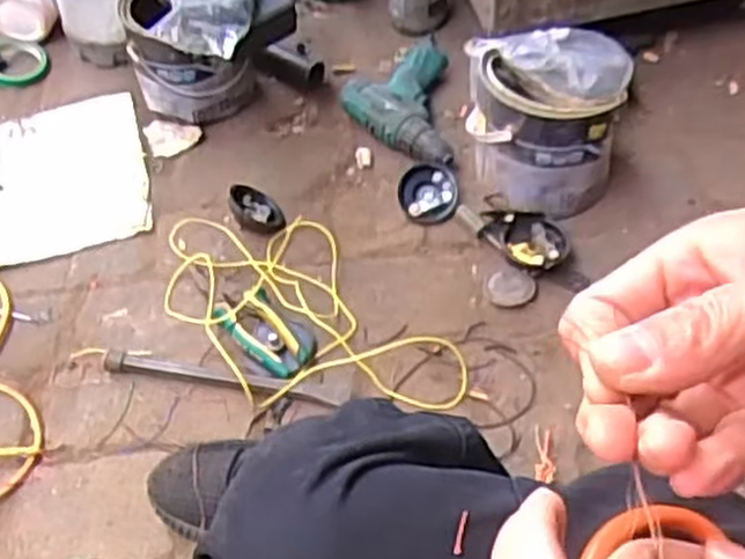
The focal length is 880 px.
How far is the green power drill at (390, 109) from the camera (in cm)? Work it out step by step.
Endpoints: (426, 38), (426, 163)
Real span ≈ 15.5 cm
Apparent span = 163 - 38 = 125 px
Distance = focal length * real span / apparent span = 880 * 15.5 / 125 = 109.1 cm
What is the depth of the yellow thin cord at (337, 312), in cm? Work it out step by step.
Endpoints: (174, 320), (454, 343)
Real span ≈ 30.5 cm
Apparent span = sqrt((454 - 174)^2 + (343 - 320)^2) = 281 px
Distance = focal length * real span / apparent span = 880 * 30.5 / 281 = 95.5 cm
